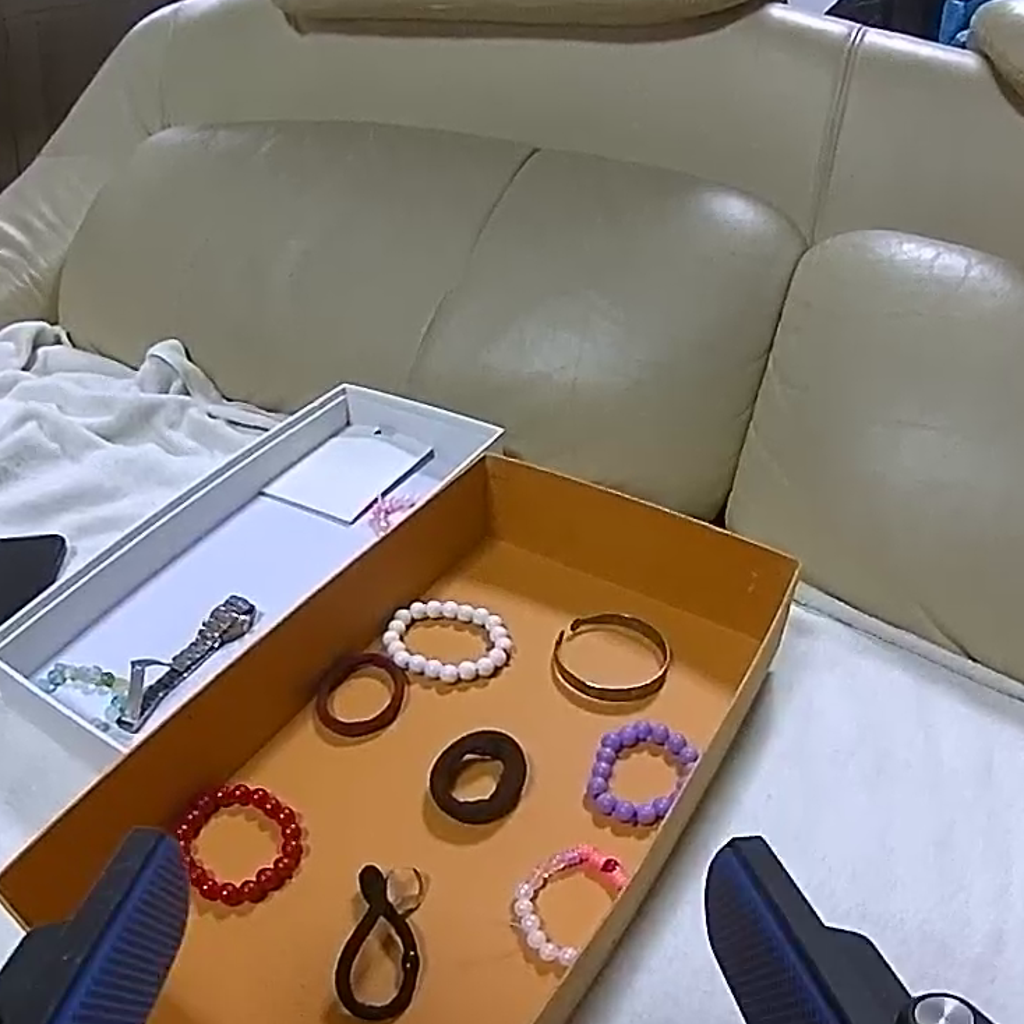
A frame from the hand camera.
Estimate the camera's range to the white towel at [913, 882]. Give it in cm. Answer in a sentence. Along the camera's viewing axis, the white towel at [913, 882] is 34.3 centimetres out.
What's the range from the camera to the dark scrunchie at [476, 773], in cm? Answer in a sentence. From the lens, the dark scrunchie at [476, 773] is about 39.4 centimetres away.
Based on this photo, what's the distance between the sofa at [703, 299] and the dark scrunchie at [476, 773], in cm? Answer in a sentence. The segment joining the sofa at [703, 299] and the dark scrunchie at [476, 773] has a length of 38.2 centimetres.
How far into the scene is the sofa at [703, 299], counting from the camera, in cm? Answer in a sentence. The sofa at [703, 299] has a depth from the camera of 56.2 centimetres.
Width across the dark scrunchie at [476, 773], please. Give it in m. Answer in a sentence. Measured across, the dark scrunchie at [476, 773] comes to 0.043 metres.
